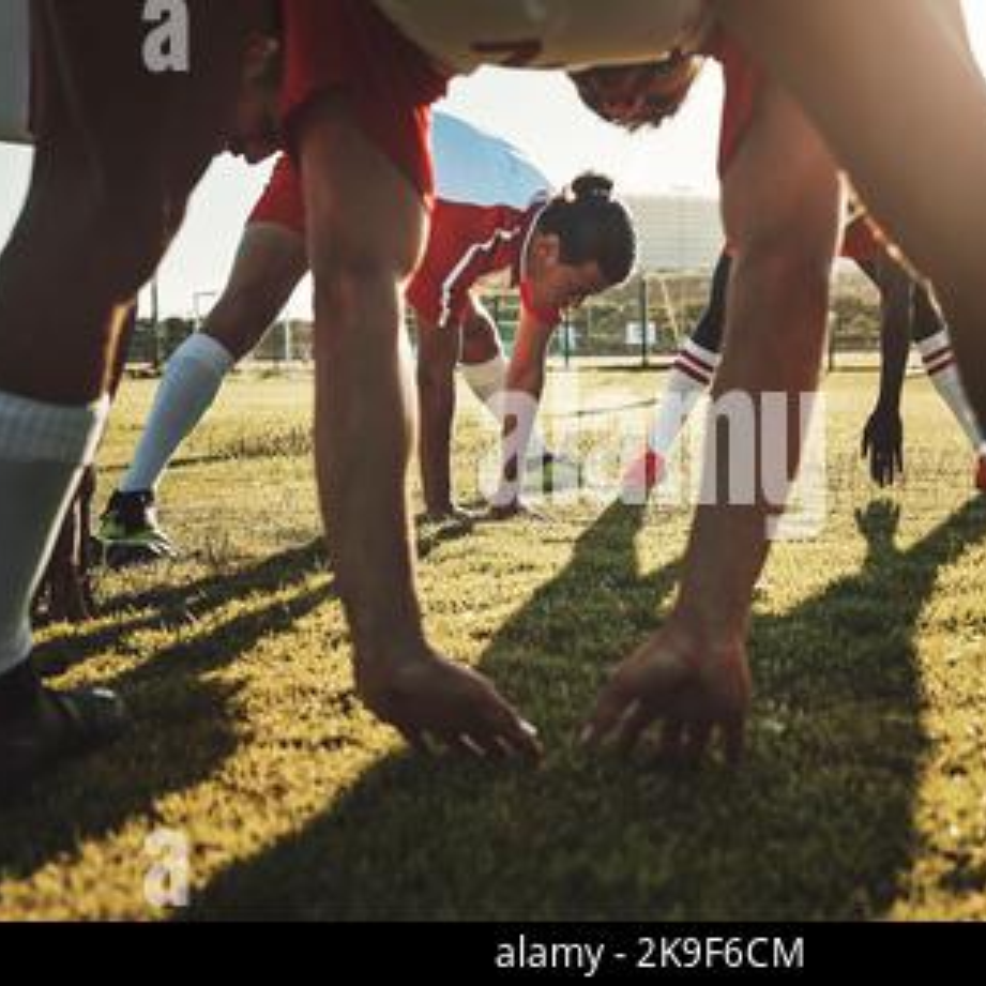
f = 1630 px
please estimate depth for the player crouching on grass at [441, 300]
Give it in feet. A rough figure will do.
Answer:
About 10 feet.
